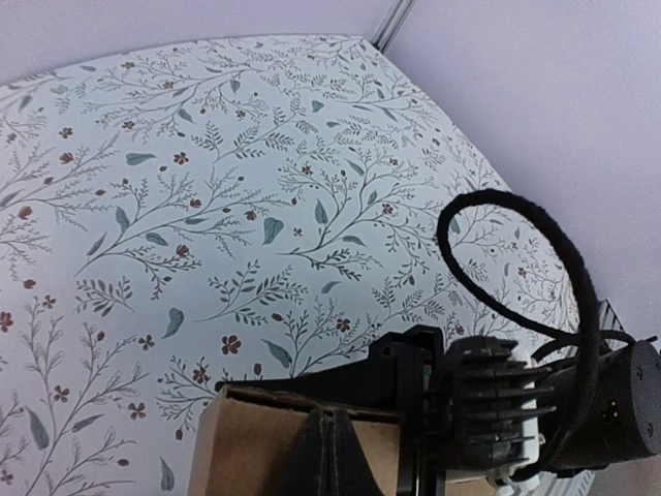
What is the distance between the camera and point 328,157? Tell me briefly. Looking through the camera, point 328,157 is about 426 millimetres away.
What is the distance between the camera and point 511,127? Tell me briefly. Looking through the camera, point 511,127 is about 585 millimetres away.
What is the distance between the camera and point 597,99? Tell me briefly. Looking through the camera, point 597,99 is about 441 millimetres away.
What is the distance between the camera and point 490,214? Tell me briefly. Looking through the camera, point 490,214 is about 503 millimetres away.
What is the distance between the camera and point 210,205? Tell me briefly. Looking through the camera, point 210,205 is about 329 millimetres away.
What is the distance between the camera and point 70,32? Tell me briefly. Looking through the camera, point 70,32 is about 314 millimetres away.
